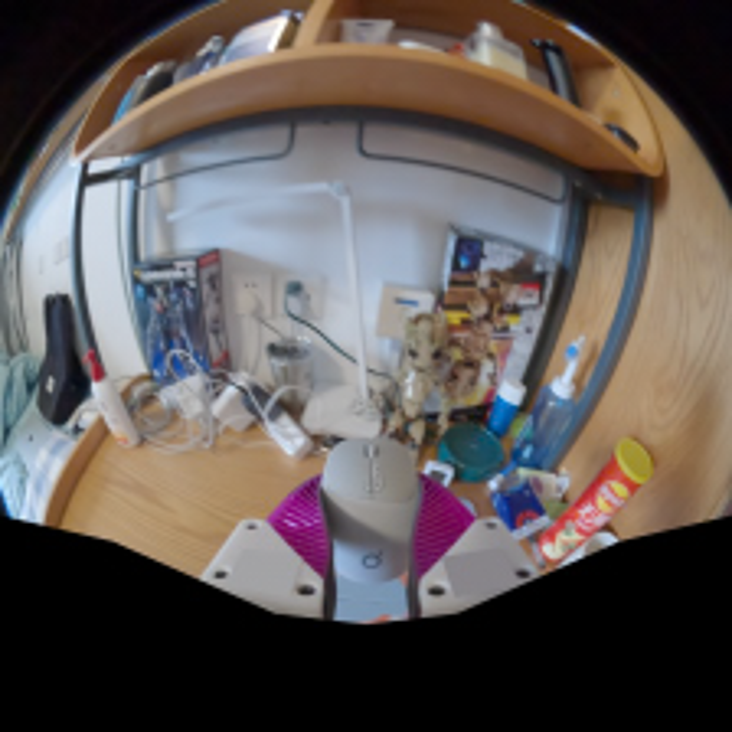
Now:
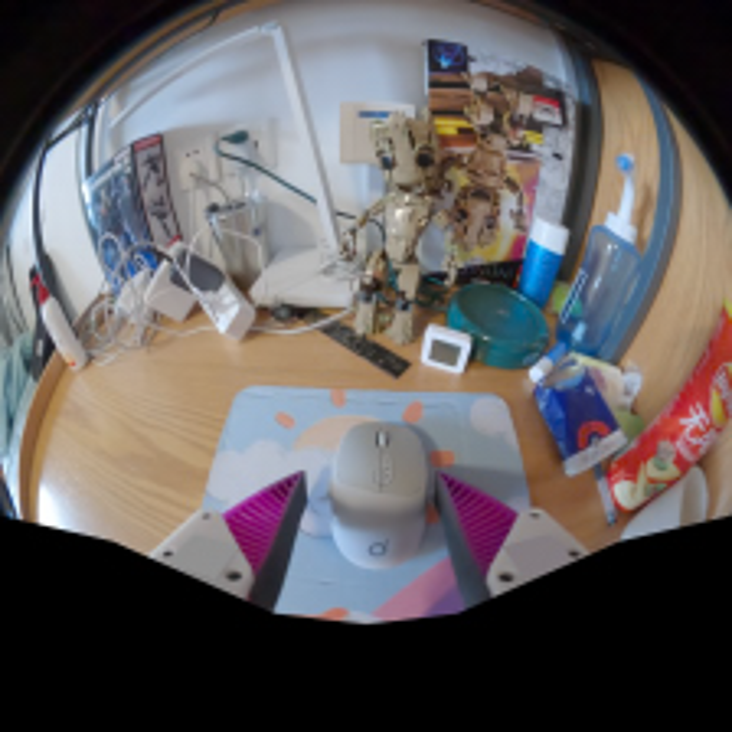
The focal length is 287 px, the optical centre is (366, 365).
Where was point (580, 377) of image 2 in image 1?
[522, 485]
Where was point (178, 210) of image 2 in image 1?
[228, 328]
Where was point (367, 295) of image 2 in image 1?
[389, 438]
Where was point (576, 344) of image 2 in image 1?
[524, 461]
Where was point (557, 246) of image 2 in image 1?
[515, 400]
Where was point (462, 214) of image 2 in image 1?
[454, 376]
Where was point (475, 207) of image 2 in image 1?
[463, 372]
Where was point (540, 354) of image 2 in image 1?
[497, 471]
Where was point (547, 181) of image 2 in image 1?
[517, 349]
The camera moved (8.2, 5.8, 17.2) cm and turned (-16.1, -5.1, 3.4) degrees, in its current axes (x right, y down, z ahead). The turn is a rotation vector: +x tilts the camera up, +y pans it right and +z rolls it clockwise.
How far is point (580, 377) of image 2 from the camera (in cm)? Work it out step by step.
Same point in image 1: (522, 485)
Lens distortion: too large to triangulate
Depth ≈ 23.0 cm
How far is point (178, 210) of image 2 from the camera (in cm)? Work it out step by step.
Same point in image 1: (228, 328)
Lens distortion: too large to triangulate
Depth ≈ 35.6 cm
